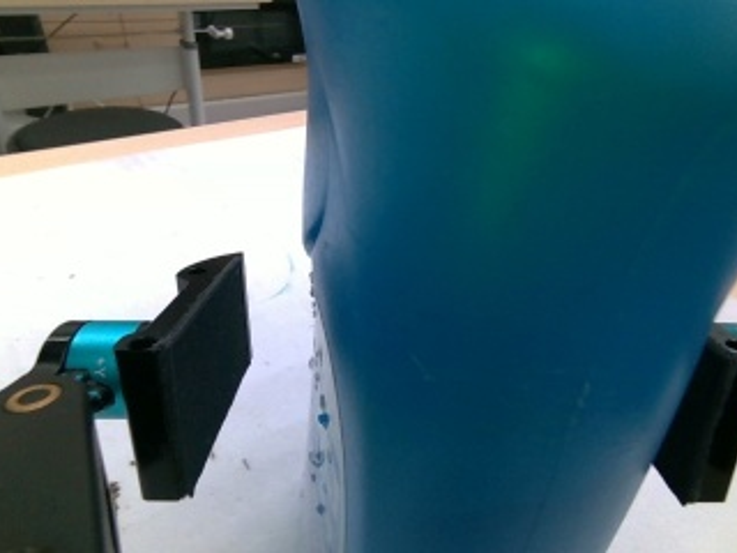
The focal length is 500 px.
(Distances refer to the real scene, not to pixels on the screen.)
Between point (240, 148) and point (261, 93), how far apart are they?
7.548ft

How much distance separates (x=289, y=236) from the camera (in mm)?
296

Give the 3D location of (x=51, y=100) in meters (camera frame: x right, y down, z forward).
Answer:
(-0.951, -0.529, 1.495)

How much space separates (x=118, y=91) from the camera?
1.591 meters

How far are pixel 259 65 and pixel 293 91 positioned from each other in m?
0.243

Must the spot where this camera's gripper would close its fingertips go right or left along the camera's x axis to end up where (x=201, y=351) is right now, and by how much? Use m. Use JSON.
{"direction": "left", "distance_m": 0.039}

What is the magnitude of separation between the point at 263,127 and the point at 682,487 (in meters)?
0.434

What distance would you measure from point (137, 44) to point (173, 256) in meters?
1.811

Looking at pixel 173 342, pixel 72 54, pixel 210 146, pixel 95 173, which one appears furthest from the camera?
pixel 72 54

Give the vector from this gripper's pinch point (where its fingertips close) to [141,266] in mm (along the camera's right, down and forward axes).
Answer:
(-128, -13, 147)

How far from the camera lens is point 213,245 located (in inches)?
11.08

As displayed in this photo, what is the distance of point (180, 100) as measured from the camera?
1832 millimetres

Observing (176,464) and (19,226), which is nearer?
(176,464)

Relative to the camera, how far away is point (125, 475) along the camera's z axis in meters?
0.167

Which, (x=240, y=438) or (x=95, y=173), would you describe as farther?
(x=95, y=173)

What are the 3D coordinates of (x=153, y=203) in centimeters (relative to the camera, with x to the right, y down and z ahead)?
(-13.5, -4.6, 31.4)

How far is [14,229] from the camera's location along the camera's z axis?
279 mm

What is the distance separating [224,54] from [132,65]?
2.612ft

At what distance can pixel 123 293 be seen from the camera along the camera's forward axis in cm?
24.2

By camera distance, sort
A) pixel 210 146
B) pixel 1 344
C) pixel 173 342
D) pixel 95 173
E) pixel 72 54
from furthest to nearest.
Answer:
pixel 72 54 → pixel 210 146 → pixel 95 173 → pixel 1 344 → pixel 173 342

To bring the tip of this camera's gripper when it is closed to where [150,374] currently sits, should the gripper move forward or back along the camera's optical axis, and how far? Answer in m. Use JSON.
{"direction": "back", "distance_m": 0.040}

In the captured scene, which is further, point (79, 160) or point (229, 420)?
point (79, 160)

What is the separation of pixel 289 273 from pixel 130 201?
12.6 cm

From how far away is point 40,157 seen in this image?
39.7cm

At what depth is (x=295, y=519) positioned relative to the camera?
0.159 m

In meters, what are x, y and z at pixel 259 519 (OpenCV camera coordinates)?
(-0.035, 0.077, 0.158)

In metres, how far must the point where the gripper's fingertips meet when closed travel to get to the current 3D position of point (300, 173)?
0.272
